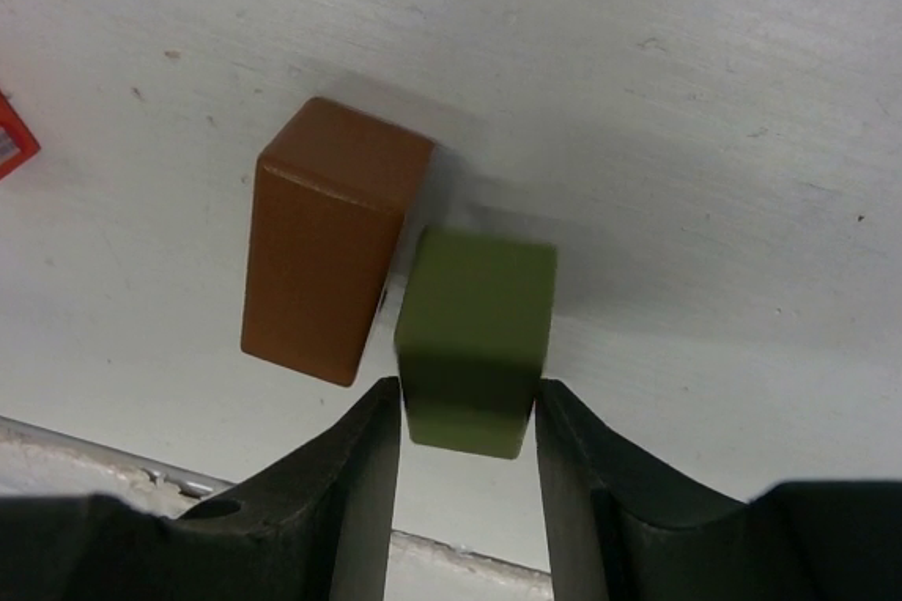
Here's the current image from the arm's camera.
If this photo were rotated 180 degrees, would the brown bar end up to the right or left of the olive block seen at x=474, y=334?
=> Right.
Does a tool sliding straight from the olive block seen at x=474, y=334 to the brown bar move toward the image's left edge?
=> Yes.
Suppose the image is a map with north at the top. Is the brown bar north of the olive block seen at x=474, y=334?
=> Yes.
